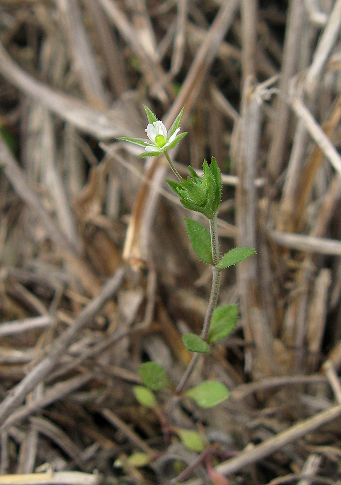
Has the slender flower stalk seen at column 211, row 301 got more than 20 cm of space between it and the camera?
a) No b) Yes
a) No
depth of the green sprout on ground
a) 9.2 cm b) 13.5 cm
a) 9.2 cm
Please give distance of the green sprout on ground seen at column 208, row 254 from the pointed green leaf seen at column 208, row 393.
2.5 cm
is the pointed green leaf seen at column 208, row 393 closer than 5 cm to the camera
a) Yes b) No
b) No
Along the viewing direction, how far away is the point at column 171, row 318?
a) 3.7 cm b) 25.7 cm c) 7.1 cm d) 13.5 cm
d) 13.5 cm
